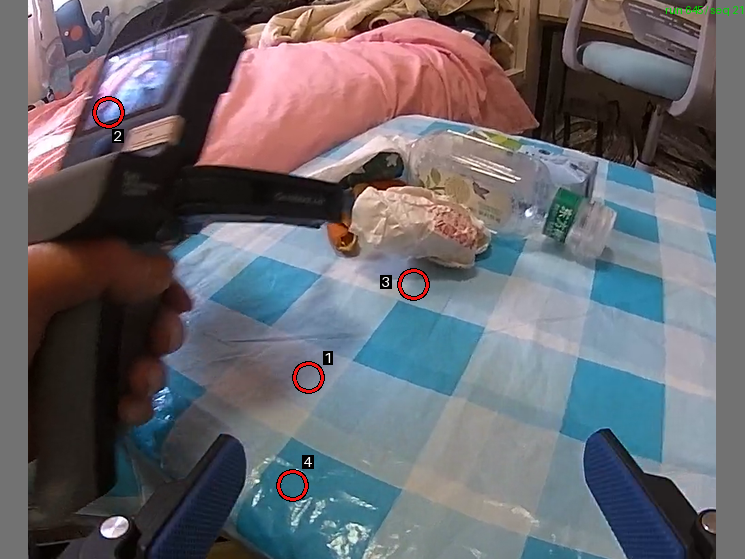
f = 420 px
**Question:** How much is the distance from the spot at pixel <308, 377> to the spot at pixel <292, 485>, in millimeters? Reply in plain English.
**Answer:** In the real scene, the spot at pixel <308, 377> and the spot at pixel <292, 485> are separated by 62 millimetres, point to point.

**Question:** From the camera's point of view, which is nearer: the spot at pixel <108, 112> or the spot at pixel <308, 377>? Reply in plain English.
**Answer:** From the camera's viewpoint, the closer of the spot at pixel <108, 112> and the spot at pixel <308, 377> is the spot at pixel <108, 112>.

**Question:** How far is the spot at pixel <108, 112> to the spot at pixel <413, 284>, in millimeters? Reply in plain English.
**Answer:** The distance separating the spot at pixel <108, 112> and the spot at pixel <413, 284> is roughly 204 millimetres.

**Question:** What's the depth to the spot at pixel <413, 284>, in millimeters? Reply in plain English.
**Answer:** Along the camera's viewing axis, the spot at pixel <413, 284> is 269 millimetres out.

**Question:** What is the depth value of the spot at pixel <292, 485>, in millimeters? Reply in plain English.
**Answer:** The spot at pixel <292, 485> appears at a camera distance of 161 millimetres.

